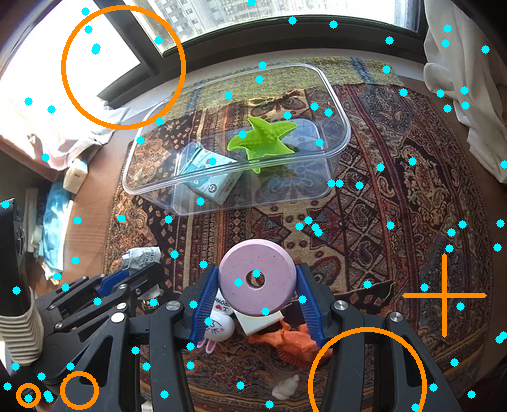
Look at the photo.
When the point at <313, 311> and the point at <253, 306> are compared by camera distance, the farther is the point at <253, 306>.
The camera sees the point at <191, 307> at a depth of 7.5 cm.
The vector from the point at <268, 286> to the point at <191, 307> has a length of 4.6 cm.
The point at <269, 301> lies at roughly 10.3 cm from the camera.
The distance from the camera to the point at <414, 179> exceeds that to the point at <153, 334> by 16.7 cm.
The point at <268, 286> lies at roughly 10.5 cm from the camera.
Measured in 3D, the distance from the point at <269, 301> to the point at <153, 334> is 6.7 cm.
